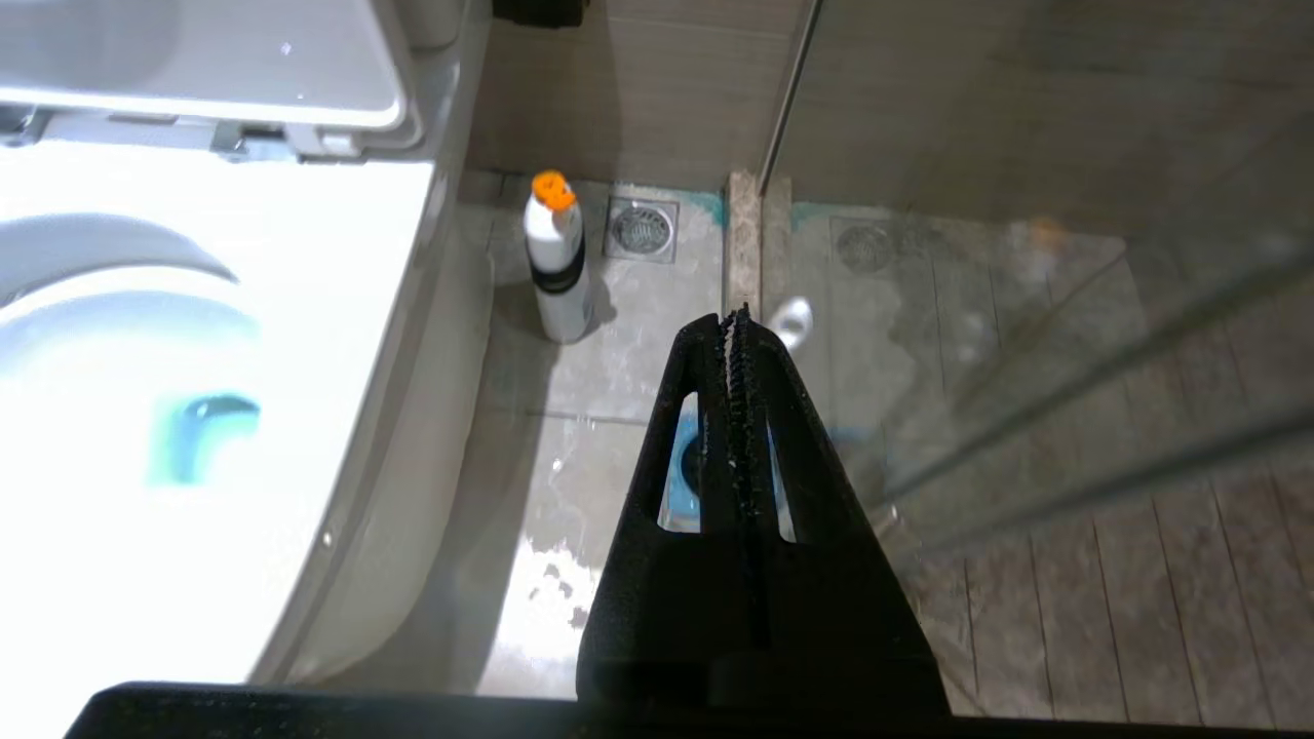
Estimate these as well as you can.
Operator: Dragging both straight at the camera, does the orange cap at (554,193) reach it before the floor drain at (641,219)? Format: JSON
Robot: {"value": "yes"}
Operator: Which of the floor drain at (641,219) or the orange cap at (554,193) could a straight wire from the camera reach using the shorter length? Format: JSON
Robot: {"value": "the orange cap"}
